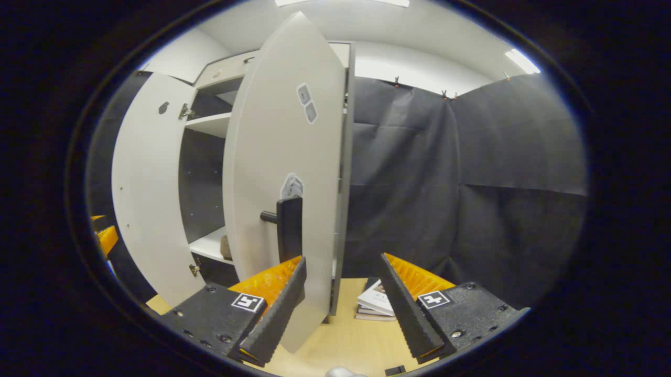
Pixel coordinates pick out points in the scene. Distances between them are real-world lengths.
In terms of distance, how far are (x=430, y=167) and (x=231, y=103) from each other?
113.2cm

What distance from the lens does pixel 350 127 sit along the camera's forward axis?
0.332 meters

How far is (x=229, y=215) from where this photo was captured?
0.409 ft

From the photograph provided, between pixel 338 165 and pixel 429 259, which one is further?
pixel 429 259

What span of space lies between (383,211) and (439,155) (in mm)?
541

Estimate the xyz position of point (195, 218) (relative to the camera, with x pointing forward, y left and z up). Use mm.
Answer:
(427, 498, -102)

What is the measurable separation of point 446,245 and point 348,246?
673 mm

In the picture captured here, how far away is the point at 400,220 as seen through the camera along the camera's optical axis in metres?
0.950

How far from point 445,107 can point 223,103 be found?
1310 millimetres

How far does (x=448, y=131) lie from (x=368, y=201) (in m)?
0.766

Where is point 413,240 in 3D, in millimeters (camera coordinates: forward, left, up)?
(950, -493, -343)

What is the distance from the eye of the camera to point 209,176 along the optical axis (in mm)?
512

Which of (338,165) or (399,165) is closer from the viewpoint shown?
(338,165)

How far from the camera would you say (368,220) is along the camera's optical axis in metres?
0.961

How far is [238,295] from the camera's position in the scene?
6.2cm

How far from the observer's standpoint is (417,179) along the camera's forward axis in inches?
36.30

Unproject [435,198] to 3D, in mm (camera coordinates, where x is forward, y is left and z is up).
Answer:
(910, -612, -43)

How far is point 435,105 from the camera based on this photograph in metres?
0.860

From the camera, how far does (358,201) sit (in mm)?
953

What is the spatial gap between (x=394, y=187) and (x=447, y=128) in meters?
0.609

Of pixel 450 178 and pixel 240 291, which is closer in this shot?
pixel 240 291

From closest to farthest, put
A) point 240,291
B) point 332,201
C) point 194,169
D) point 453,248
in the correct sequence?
1. point 240,291
2. point 332,201
3. point 194,169
4. point 453,248

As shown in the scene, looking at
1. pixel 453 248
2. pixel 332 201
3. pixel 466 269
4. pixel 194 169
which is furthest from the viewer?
pixel 453 248
